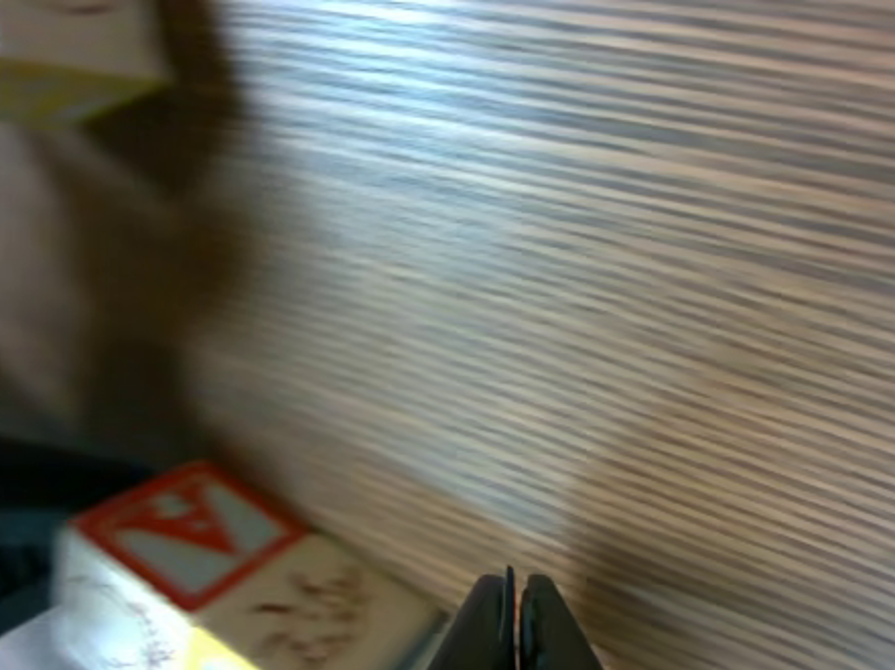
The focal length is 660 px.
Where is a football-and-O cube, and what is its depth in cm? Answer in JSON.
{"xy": [234, 626], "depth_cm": 10.3}
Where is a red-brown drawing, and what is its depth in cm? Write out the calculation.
Location: (321, 620)
Endpoints: (274, 625), (368, 614)
Span in pixels = sqrt((368 - 274)**2 + (625 - 614)**2) = 95 px
True span ~ 1.5 cm
Depth = focal length * true span / span in pixels = 660 * 1.5 / 95 = 10.4 cm
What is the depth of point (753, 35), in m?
0.076
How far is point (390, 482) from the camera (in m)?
0.116
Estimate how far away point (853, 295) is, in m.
0.079
